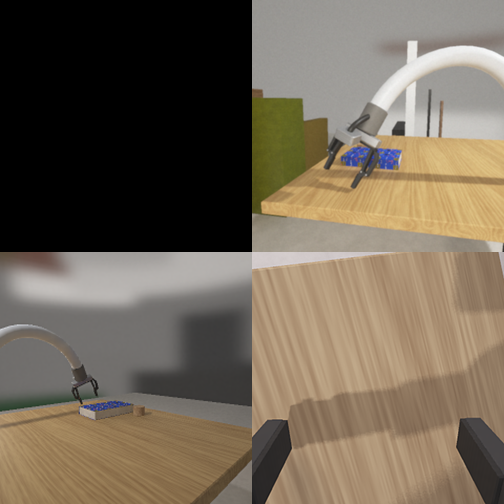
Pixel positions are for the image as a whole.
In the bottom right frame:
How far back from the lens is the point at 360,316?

14.1 centimeters

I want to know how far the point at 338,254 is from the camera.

89.3 centimeters

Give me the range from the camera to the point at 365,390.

14.3 centimeters

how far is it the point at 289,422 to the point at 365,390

4.6 centimeters

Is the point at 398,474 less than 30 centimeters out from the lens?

yes

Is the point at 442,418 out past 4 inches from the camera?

yes

